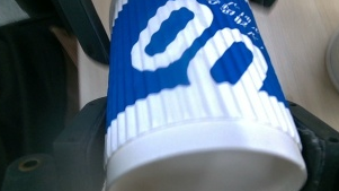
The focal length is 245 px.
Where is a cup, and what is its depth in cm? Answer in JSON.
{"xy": [194, 86], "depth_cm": 5.8}
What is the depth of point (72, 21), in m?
0.101
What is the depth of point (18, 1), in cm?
40.9
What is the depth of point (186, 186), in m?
0.068
